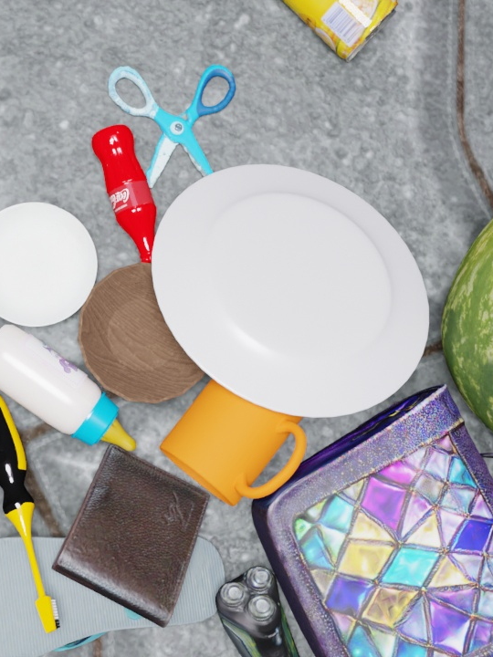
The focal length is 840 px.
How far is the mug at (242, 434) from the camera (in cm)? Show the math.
Opposite edges: (189, 406), (287, 481)
True span ≈ 9.8 cm
Span in pixels = √((287 - 189)² + (481 - 406)²) = 123 px
Distance from the camera = focal length × true span / span in pixels = 840 × 9.8 / 123 = 66.9 cm
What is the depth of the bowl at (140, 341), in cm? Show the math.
Opposite edges: (105, 276), (166, 401)
True span ≈ 11.7 cm
Span in pixels = √((166 - 105)² + (401 - 276)²) = 139 px
Distance from the camera = focal length × true span / span in pixels = 840 × 11.7 / 139 = 70.7 cm
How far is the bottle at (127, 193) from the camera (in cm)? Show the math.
Opposite edges: (106, 127), (150, 261)
True span ≈ 12.0 cm
Span in pixels = √((150 - 106)² + (261 - 127)²) = 141 px
Distance from the camera = focal length × true span / span in pixels = 840 × 12.0 / 141 = 71.5 cm
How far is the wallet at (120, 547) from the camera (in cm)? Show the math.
Opposite edges: (166, 471), (108, 598)
True span ≈ 11.1 cm
Span in pixels = √((166 - 108)² + (598 - 471)²) = 140 px
Distance from the camera = focal length × true span / span in pixels = 840 × 11.1 / 140 = 66.6 cm
